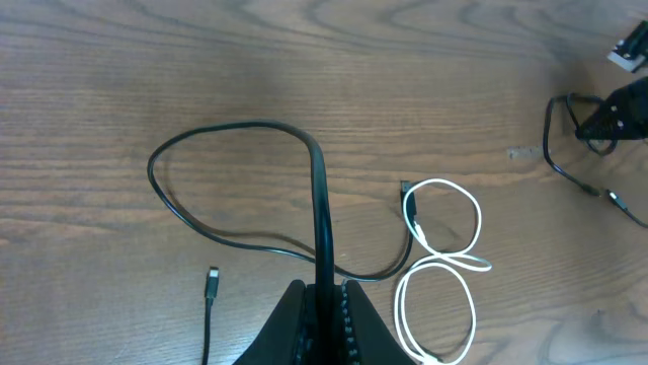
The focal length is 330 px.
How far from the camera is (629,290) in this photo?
452 millimetres

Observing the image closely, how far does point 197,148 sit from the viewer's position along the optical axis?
1.089 feet

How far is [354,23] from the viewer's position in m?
0.425

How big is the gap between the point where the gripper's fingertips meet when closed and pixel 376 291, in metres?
0.273

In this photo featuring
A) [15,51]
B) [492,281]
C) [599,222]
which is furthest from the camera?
[599,222]

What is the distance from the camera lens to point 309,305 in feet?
0.278

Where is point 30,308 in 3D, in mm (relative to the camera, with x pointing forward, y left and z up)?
(265, 240, -102)

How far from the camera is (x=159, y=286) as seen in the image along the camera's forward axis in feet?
0.965

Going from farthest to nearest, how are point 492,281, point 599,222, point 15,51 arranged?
1. point 599,222
2. point 492,281
3. point 15,51

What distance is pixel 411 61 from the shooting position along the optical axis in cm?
43.7

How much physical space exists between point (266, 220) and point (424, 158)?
0.207m

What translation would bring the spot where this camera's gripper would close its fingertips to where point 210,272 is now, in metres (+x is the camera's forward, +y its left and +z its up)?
(0.213, 0.108, -0.050)

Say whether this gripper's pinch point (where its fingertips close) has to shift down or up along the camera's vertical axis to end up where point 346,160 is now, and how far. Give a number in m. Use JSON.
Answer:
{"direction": "up", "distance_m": 0.059}

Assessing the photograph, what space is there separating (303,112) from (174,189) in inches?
6.26

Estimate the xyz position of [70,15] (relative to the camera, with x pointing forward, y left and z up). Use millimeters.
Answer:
(326, 257, 167)

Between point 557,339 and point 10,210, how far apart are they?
0.590 m

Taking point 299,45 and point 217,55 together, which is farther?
point 299,45

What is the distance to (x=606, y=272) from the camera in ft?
1.471

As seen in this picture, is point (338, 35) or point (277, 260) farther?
point (338, 35)

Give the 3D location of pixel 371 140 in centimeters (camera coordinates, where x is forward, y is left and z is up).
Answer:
(39.1, -5.3, 5.0)

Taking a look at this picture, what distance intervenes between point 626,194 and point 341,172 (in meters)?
0.457

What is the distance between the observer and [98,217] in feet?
0.962

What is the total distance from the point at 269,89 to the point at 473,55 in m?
0.305

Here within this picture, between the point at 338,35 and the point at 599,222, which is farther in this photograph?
the point at 599,222

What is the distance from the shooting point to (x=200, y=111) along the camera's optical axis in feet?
1.121

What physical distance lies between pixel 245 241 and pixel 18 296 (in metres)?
0.183

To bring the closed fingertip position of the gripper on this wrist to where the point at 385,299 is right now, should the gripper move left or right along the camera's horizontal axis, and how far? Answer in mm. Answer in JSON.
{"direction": "right", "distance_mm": 63}
